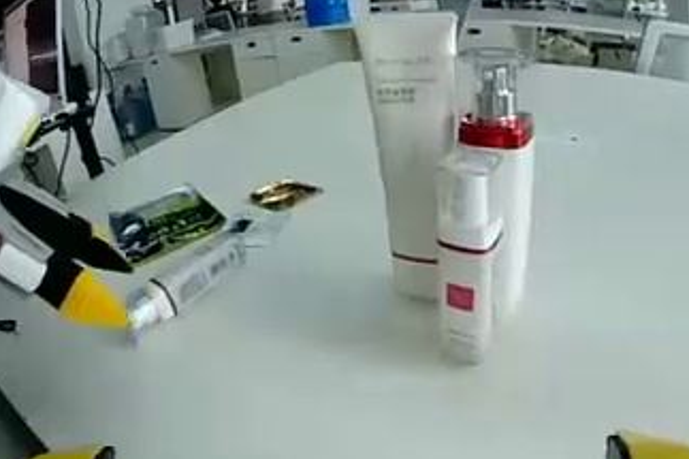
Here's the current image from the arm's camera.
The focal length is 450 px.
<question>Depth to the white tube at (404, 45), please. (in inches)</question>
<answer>9.0 in</answer>
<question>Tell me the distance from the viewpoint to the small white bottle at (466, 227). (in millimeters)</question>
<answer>205 mm</answer>
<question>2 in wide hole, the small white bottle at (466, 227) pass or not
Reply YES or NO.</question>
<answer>YES</answer>
